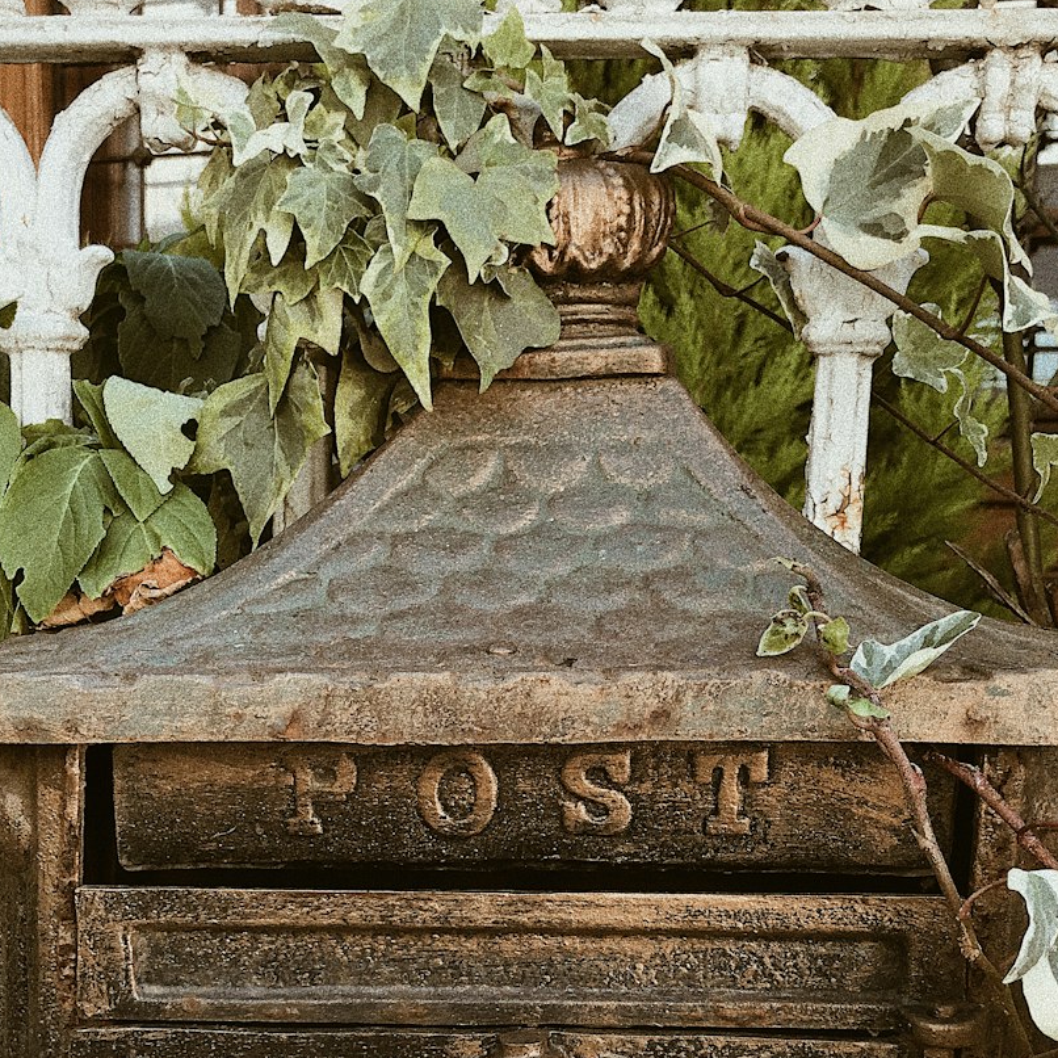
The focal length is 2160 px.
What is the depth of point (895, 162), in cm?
65.6
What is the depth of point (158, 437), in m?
0.704
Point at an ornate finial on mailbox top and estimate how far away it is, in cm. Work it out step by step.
Location: (603, 261)
Edge pixels: (593, 374), (612, 159)
Size in pixels = √((612 − 593)² + (374 − 159)²) = 216 px
Real size ≈ 6.6 cm
Depth = focal length × real size / size in pixels = 2160 × 6.6 / 216 = 66.0 cm
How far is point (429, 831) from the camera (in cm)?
59.8
